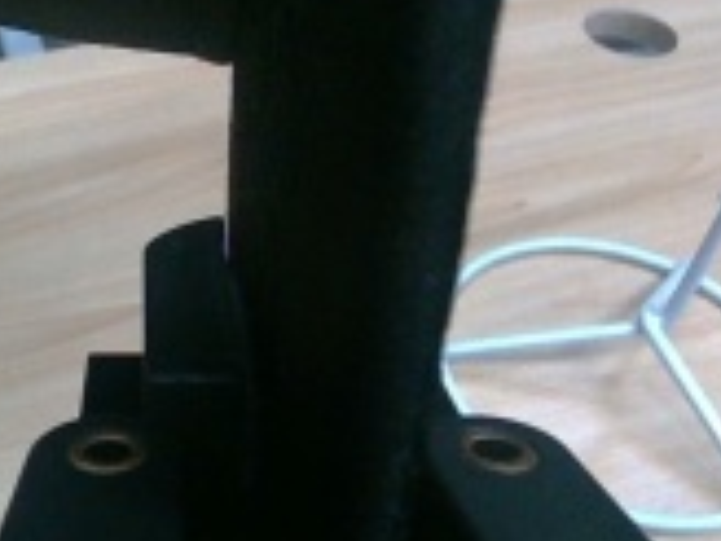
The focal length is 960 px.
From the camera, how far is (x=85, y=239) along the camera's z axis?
38.7 centimetres

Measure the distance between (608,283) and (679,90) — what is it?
0.160 meters

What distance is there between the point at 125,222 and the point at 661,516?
0.751 ft

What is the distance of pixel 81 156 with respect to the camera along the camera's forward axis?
1.396 ft

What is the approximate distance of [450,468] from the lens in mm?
77

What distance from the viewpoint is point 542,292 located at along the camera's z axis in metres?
0.409

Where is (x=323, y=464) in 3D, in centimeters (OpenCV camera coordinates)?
(-0.3, 1.3, 6.6)

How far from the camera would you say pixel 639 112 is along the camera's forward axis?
1.677 feet

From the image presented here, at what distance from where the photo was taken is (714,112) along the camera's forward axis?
1.702 feet

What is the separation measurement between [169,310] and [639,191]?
40.2 cm

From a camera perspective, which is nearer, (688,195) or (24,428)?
(24,428)

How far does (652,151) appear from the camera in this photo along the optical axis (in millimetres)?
488

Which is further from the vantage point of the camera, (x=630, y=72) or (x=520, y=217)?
(x=630, y=72)

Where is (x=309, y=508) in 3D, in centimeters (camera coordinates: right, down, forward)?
(-0.4, 1.7, 6.9)

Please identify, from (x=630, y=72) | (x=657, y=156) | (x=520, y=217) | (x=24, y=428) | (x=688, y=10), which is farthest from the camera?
(x=688, y=10)

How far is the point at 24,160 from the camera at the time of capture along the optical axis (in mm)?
418

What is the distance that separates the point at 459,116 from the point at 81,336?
32.0cm

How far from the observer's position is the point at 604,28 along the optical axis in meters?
0.568

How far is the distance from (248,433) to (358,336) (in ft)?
0.082

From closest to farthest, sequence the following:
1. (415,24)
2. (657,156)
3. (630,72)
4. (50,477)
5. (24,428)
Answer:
(415,24)
(50,477)
(24,428)
(657,156)
(630,72)

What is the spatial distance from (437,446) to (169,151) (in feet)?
1.234

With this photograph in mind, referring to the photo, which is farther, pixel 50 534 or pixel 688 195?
pixel 688 195

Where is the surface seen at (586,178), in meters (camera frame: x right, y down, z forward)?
(0.100, -0.042, 0.466)
